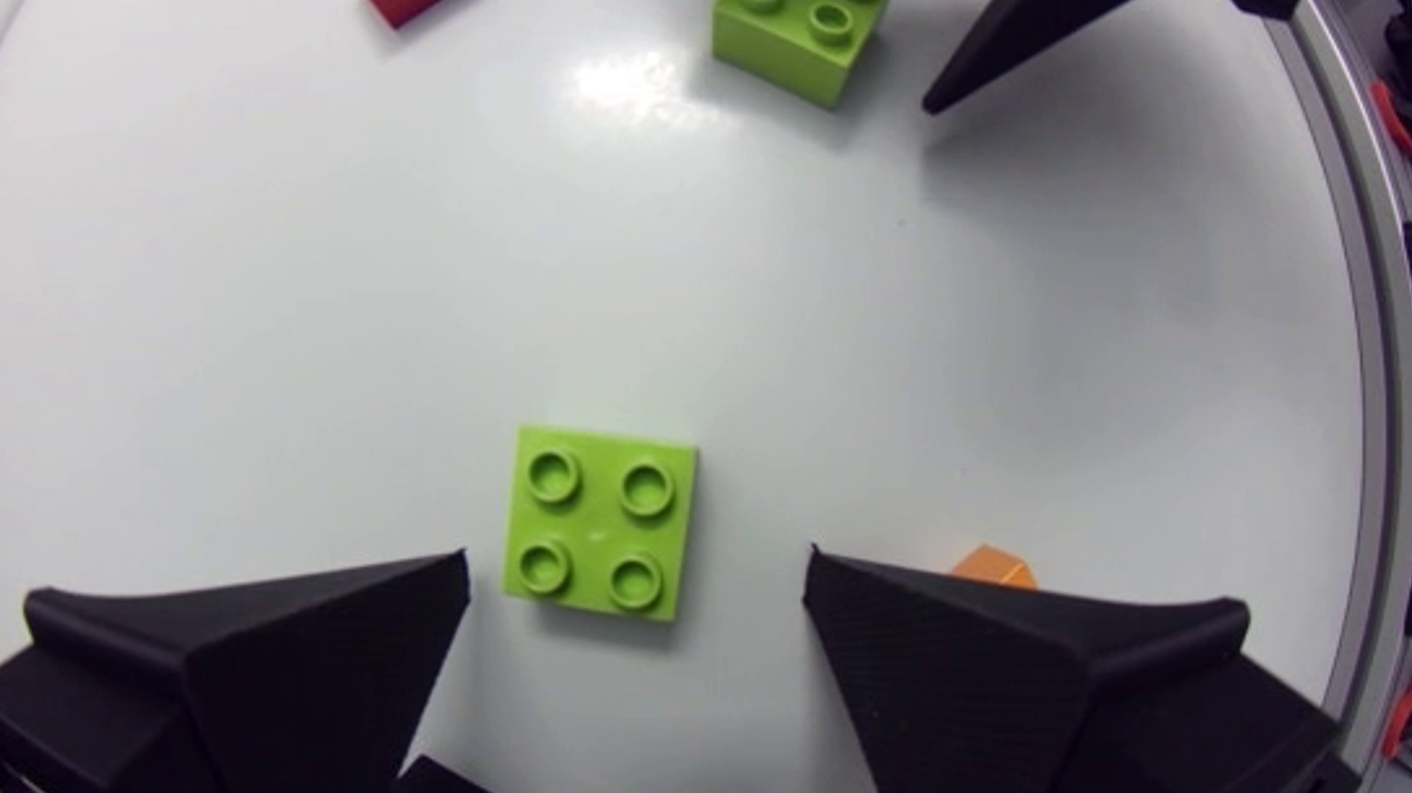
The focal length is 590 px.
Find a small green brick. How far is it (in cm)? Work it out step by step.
Position in the image: (599, 484)
Edges: (510, 511), (686, 535)
Apparent size = √((686 - 510)² + (535 - 511)²) = 178 px
Real size ≈ 3.1 cm
Distance from the camera = focal length × real size / apparent size = 590 × 3.1 / 178 = 10.3 cm
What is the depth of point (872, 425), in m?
0.114
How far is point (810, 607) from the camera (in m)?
0.112
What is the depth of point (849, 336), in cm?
11.5
